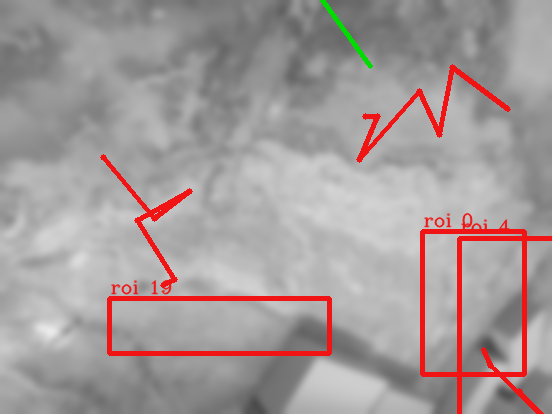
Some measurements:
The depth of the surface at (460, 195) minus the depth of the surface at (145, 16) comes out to 111 mm.
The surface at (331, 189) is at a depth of 166 mm.
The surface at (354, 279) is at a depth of 193 mm.
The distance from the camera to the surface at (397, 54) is 163 mm.
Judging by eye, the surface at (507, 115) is 218 mm from the camera.
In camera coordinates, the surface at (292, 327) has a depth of 180 mm.
